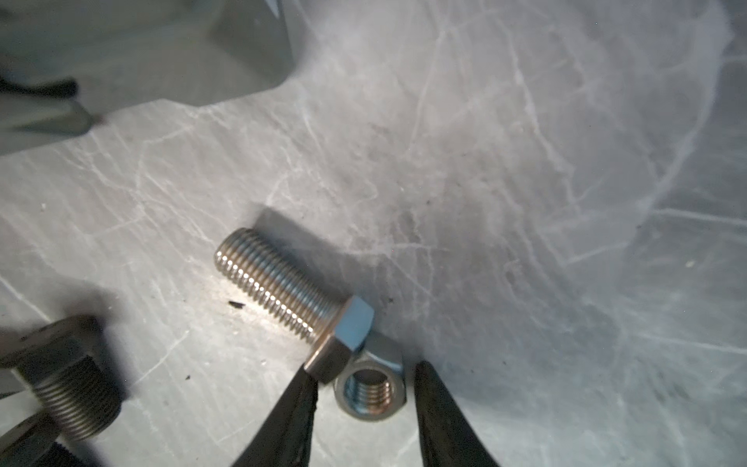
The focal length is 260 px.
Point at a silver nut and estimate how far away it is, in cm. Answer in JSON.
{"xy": [369, 385], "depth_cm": 9.6}
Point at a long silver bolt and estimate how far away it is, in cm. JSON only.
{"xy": [333, 323], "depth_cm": 7.5}
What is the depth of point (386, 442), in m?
0.104
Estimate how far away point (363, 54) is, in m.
0.077
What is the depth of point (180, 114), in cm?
8.4
